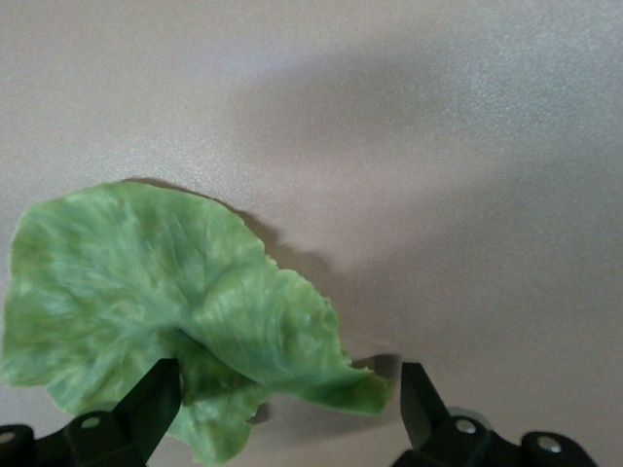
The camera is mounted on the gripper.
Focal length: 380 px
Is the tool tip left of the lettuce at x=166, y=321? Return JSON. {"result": false}
